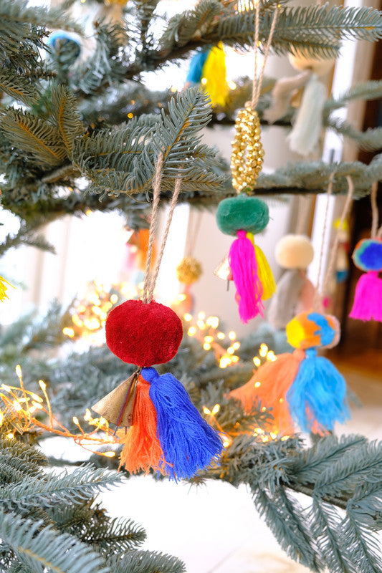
In this picture, how far from the camera is the jute string hanger at pixel column 153, row 228? No need to be exact. -> 0.55m
At what distance from the camera does the blue tassel ornament at pixel column 316, row 374 appear? No need to be exact. -> 0.72m
whether the pink tassel ornament at pixel column 246, row 253 is farther from the viewer than the blue tassel at pixel column 181, row 427
Yes or no? -> yes
Is the spot at column 234, row 205 nearer to the camera than the orange tassel at pixel column 142, row 436, or the other way round? -> the orange tassel at pixel column 142, row 436
Find the distance between the blue tassel at pixel column 181, row 427 and the blue tassel ornament at pixel column 316, row 374. No need to be exact. -> 0.22m
Say whether the spot at column 302, row 182 sits closer to the lens than the spot at column 20, row 92 does. Yes or no? -> no
Need depth of the spot at column 73, row 483 from the camera. No need to be exact. -> 0.51m
How much is the distance from the pink tassel ornament at pixel column 246, row 253 to the jute string hanger at pixel column 153, row 228? No need to be exact. -> 0.11m
